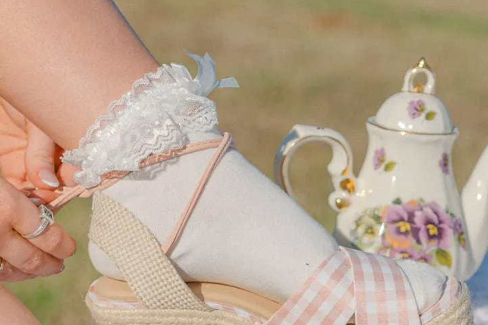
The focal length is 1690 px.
At full length, the white lace ruffle sock @ (229, 201) measures close to 0.2 meters.
The range from the camera to the teapot lid @ (416, 106) is 1.2 meters.
